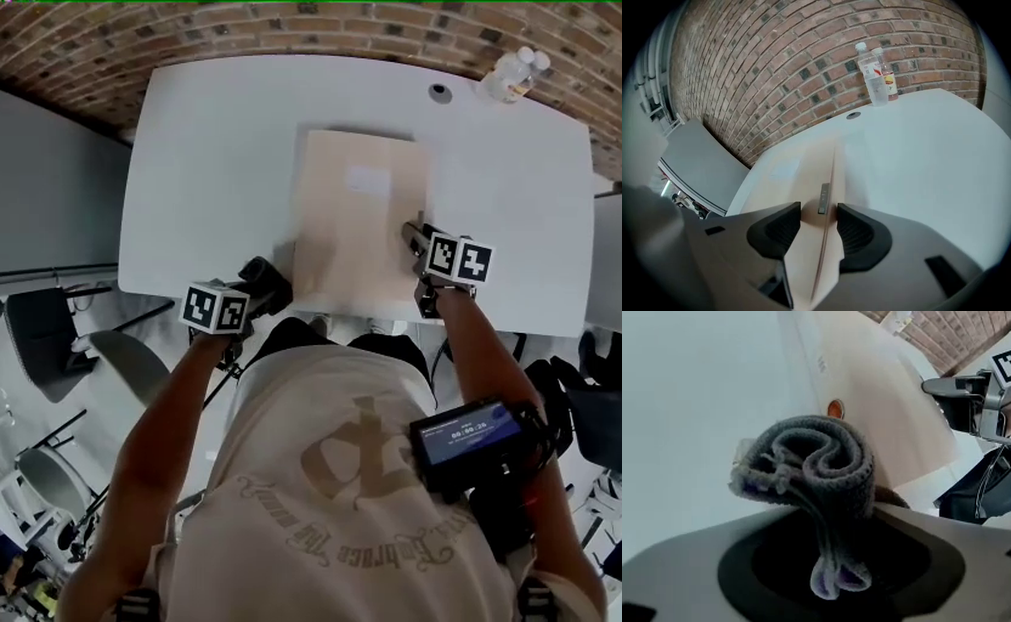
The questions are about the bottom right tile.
how far away is point x=761, y=413 from the camera in this shot
I need it in centimeters. Just the number.
Answer:
17.9
how far away is point x=945, y=379 from the camera in this shot
I need it in centimeters. Just the number.
Answer:
22.4
how far away is point x=743, y=426 from the camera in this shot
I need it in centimeters. Just the number.
Answer:
16.7
